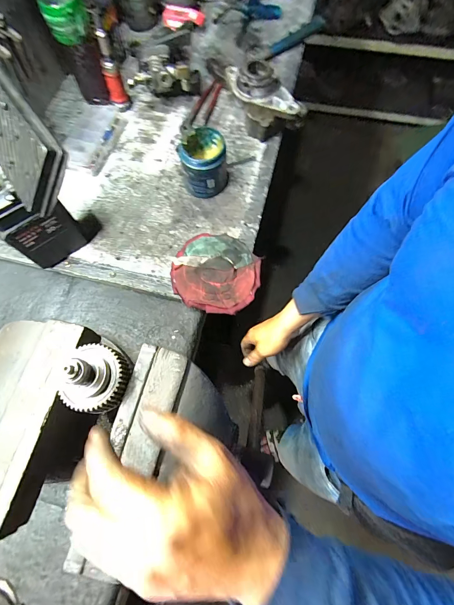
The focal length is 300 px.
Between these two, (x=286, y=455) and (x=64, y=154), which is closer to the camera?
(x=64, y=154)

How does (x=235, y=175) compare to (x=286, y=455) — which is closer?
(x=235, y=175)

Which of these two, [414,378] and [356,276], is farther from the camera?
[356,276]

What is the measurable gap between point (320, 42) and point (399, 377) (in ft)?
5.869

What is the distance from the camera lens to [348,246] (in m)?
0.462

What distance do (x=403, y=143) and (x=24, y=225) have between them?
1946 millimetres

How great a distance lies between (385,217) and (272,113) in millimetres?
405

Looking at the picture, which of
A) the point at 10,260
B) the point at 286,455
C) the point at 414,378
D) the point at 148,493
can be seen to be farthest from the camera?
the point at 286,455

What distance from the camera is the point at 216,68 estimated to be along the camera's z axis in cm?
76.9

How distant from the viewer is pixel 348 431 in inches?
13.71

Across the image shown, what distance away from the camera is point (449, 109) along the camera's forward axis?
1.885 meters

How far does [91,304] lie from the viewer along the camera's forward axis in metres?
0.613

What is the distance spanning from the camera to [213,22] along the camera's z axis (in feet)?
2.807

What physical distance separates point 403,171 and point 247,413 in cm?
111.0

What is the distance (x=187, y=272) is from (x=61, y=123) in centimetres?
52.3

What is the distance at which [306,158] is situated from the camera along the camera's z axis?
1.809 metres

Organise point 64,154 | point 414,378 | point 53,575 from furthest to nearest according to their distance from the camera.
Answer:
point 53,575 > point 64,154 > point 414,378

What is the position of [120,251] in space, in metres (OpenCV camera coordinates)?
(-0.222, -0.103, 0.619)

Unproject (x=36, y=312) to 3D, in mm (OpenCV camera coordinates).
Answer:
(-394, 21, 607)

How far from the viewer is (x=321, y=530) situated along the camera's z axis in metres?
1.039

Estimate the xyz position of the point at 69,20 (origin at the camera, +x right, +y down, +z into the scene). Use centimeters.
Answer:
(-30.7, -54.4, 58.8)

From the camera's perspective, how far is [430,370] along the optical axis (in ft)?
0.790

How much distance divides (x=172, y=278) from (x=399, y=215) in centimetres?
38.9
